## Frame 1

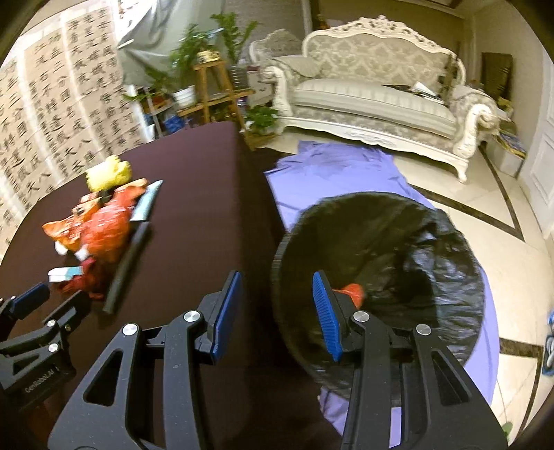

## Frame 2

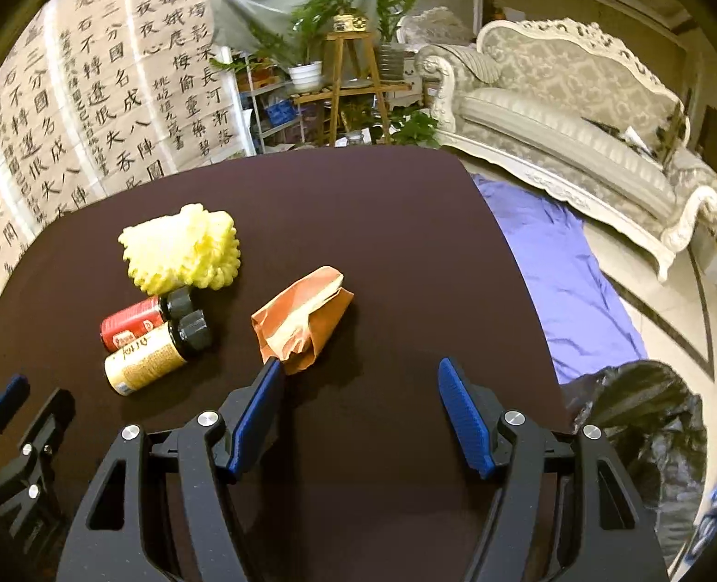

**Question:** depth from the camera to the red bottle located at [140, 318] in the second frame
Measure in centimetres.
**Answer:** 12.5

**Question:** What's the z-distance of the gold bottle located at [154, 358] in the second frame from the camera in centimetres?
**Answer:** 11.2

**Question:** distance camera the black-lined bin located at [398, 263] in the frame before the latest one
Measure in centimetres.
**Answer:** 31.1

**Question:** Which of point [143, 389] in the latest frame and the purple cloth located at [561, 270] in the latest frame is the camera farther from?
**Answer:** purple cloth located at [561, 270] in the latest frame

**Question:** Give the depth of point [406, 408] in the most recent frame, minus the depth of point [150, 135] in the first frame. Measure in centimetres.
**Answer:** -98.8

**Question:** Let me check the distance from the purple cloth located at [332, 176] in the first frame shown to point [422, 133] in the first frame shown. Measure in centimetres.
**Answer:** 75.0

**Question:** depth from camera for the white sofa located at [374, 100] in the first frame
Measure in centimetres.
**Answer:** 115.0

